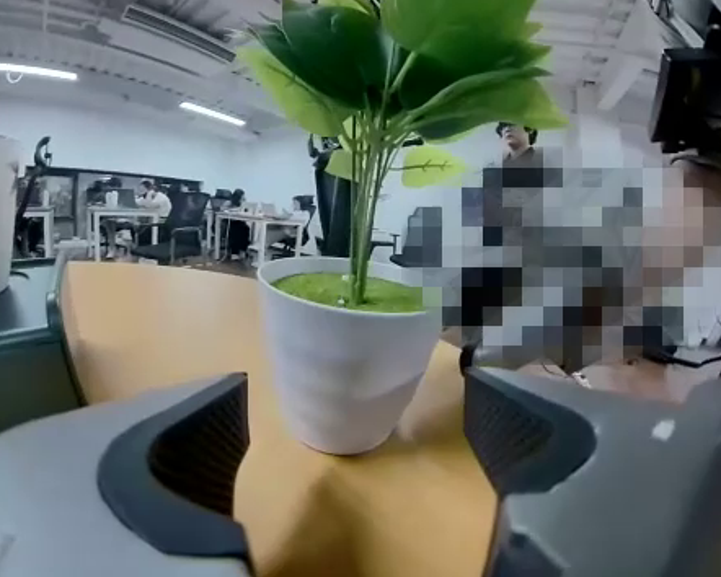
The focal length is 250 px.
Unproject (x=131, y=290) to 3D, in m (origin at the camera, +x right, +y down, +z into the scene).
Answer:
(-0.317, 0.014, 0.271)

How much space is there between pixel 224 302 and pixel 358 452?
255mm

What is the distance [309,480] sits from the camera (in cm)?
11.0

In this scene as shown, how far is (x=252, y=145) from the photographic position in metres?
4.44

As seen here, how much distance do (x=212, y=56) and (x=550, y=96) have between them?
14.123ft

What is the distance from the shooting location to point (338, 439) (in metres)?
0.12

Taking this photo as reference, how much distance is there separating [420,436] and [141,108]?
5501mm

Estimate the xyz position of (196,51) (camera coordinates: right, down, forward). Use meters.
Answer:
(-1.854, -2.589, 1.670)

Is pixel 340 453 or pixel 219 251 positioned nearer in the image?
pixel 340 453

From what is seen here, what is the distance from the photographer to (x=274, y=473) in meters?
0.11

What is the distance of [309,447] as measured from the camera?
12.9cm

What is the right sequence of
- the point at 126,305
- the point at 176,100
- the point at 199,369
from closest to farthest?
the point at 199,369 → the point at 126,305 → the point at 176,100

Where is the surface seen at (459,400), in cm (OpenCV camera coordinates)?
(7.8, 9.1, 18.8)

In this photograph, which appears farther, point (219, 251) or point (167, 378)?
point (219, 251)

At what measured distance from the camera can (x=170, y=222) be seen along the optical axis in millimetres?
2092

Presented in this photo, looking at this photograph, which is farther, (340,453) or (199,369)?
(199,369)

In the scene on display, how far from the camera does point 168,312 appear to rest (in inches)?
9.58

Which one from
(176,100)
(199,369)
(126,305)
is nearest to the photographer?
(199,369)

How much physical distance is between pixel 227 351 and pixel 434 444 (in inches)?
6.98

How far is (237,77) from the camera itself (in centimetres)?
282.9

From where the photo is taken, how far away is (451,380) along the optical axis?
214 mm

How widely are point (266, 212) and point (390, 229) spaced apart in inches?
73.29

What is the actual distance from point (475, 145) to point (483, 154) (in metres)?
0.16
